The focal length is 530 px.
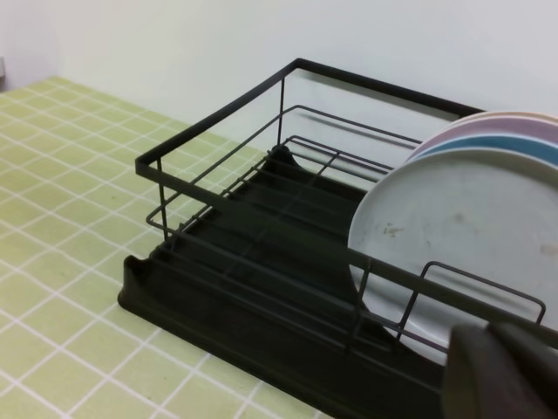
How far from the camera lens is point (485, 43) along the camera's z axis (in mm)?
511

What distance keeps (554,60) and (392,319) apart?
0.287 metres

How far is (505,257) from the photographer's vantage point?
1.270 ft

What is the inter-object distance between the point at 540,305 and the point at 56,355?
0.352 m

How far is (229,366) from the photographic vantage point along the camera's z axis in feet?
1.341

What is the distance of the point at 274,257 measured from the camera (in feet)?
1.658

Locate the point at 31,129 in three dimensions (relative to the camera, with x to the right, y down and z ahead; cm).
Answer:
(-29.5, -11.8, 66.3)

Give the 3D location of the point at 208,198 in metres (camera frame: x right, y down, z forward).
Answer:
(-0.044, -0.019, 0.378)

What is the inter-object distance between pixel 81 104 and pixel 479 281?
1.880ft

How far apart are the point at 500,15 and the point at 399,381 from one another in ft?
1.130

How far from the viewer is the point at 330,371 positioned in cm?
40.3

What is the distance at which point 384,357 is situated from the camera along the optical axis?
0.420 meters

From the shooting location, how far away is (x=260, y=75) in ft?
2.108

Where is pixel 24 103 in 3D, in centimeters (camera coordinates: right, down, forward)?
(-32.8, -16.3, 71.7)

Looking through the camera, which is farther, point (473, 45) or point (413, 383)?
point (473, 45)

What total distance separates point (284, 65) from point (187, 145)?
16.0 centimetres

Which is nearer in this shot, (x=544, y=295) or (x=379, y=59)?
(x=544, y=295)

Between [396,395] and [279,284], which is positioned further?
[279,284]

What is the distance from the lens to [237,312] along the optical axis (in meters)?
0.443

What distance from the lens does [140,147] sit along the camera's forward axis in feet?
2.177

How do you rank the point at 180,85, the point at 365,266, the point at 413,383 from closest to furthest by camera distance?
the point at 365,266 → the point at 413,383 → the point at 180,85

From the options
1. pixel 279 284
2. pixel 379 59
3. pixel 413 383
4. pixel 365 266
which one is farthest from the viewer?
pixel 379 59

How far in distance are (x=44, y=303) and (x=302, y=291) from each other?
0.711 feet
